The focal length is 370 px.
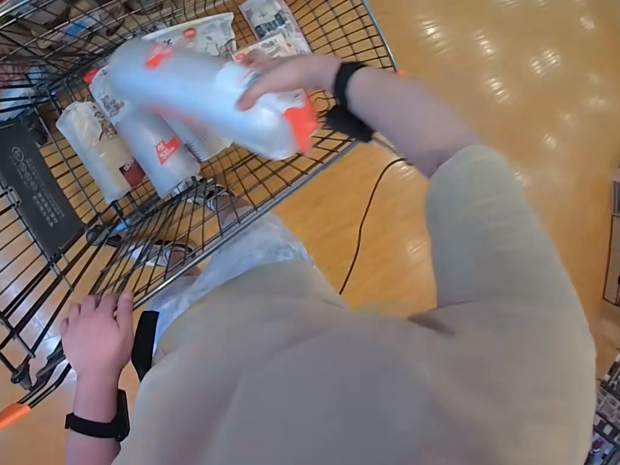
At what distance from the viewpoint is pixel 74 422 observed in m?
0.356

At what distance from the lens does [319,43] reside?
30.28 inches

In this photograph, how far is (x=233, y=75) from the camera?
489 millimetres

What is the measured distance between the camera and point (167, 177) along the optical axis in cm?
80.1

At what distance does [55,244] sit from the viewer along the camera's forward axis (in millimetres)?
536

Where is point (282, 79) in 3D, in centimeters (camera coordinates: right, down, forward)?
(-3.0, -21.0, 47.8)

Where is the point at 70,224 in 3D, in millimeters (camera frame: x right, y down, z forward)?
(-457, -15, 598)

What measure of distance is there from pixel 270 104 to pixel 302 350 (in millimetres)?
341

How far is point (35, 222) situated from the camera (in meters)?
0.499

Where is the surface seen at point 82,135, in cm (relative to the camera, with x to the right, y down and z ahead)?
(-49.1, -22.0, 67.7)

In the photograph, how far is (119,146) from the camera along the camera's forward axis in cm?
73.6

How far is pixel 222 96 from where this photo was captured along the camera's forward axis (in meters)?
0.489

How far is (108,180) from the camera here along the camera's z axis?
2.409 feet
